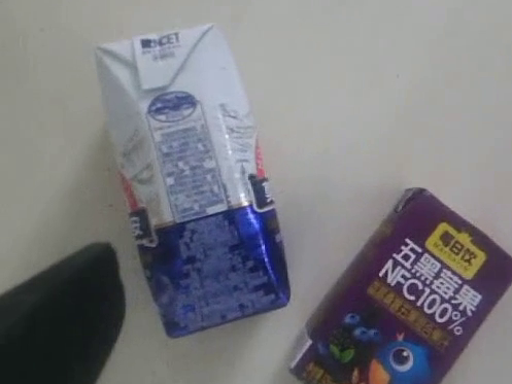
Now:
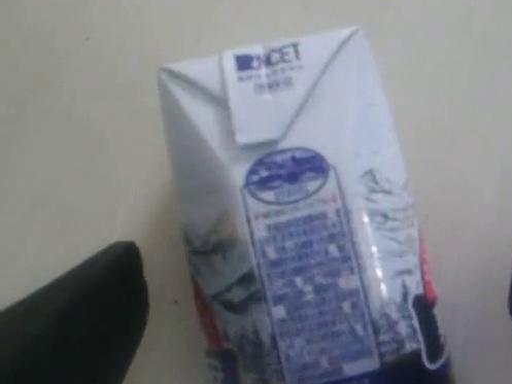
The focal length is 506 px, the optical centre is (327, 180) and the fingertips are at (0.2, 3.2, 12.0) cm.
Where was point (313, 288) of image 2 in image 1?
[189, 167]
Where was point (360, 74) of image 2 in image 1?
[215, 50]
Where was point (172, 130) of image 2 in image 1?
[104, 82]
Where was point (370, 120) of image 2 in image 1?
[222, 77]
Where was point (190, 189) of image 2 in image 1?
[116, 117]
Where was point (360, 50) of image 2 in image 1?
[215, 37]
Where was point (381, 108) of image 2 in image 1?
[231, 70]
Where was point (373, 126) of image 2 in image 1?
[224, 79]
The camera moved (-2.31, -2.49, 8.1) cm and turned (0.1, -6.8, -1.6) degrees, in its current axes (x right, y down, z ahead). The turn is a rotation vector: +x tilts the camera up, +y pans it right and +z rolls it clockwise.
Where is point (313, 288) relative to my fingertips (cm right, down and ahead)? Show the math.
Same point in image 1: (189, 167)
Lens distortion: small
With the camera's turn undone = (189, 167) rotated by (-0.1, 6.8, 1.6) degrees = (252, 165)
Shift in y = 165 - 288 = -123 px
Pixels from centre = 165 - 180 = -15 px
Depth = (focal length · move down - pixels from centre · move ahead) / shift = (506 · (-2.49) - (-15) · 8.1) / (-123) = (-1259.94 - (-121.5)) / (-123) = -1138.44 / (-123) = 9.3 cm
Right of the camera = (x - centre x) · depth / focal length = (313 - 327) · 9.3 / 506 = -0.3 cm
Down from the camera = (y - centre y) · depth / focal length = (288 - 180) · 9.3 / 506 = 2.0 cm
Offset = (right, down, depth) - fingertips = (-0.3, 2.0, 9.3) - (0.2, 3.2, 12.0) = (-0.5, -1.2, -2.7) cm
Between the fingers? no
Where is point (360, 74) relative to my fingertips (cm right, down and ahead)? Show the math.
Same point in image 1: (215, 50)
Lens distortion: small
With the camera's turn undone = (215, 50) rotated by (-0.1, 6.8, 1.6) degrees = (280, 51)
Shift in x = 280 - 360 = -80 px
Pixels from centre = 280 - 327 = -47 px
Depth = (focal length · move right - pixels from centre · move ahead) / shift = (506 · (-2.31) - (-47) · 8.1) / (-80) = (-1168.86 - (-380.7)) / (-80) = -788.16 / (-80) = 9.9 cm
Right of the camera = (x - centre x) · depth / focal length = (360 - 327) · 9.9 / 506 = 0.6 cm
Down from the camera = (y - centre y) · depth / focal length = (74 - 180) · 9.9 / 506 = -2.1 cm
Offset = (right, down, depth) - fingertips = (0.6, -2.1, 9.9) - (0.2, 3.2, 12.0) = (0.4, -5.3, -2.1) cm
Between the fingers? no
